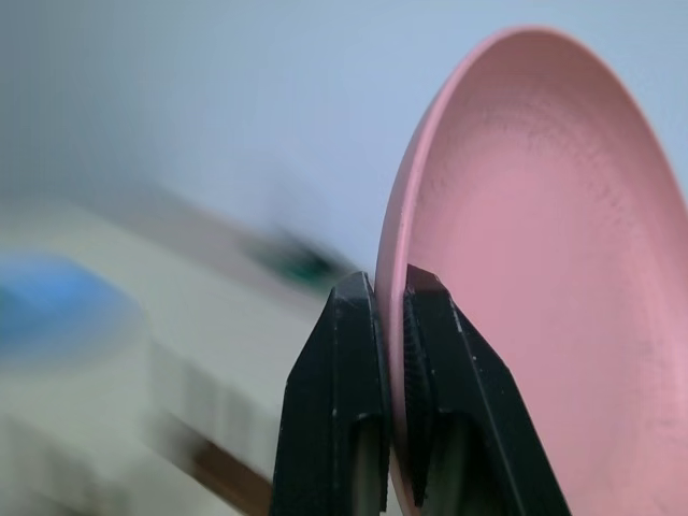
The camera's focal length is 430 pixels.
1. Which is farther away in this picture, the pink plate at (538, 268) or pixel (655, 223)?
pixel (655, 223)
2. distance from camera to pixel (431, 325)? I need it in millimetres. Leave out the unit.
69
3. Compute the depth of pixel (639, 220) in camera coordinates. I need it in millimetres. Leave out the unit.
191
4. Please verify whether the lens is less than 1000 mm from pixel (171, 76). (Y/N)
Y
